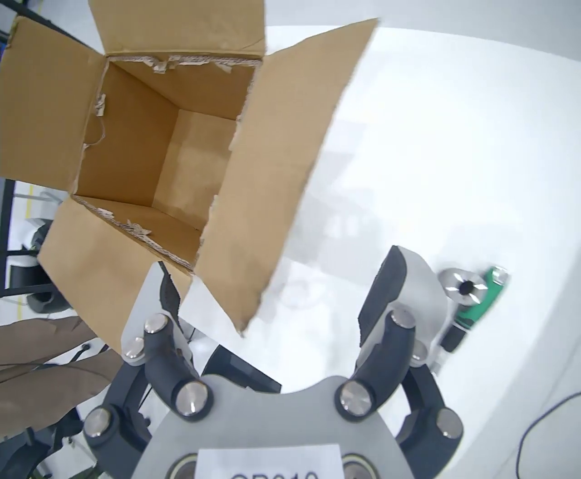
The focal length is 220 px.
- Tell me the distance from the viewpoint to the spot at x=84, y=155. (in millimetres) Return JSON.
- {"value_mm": 344}
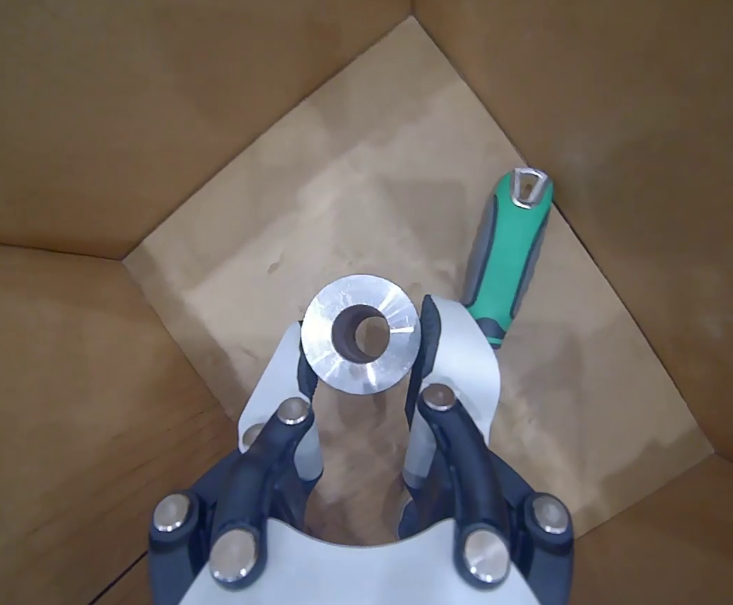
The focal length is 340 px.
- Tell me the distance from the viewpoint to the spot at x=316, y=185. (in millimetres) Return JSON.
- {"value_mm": 188}
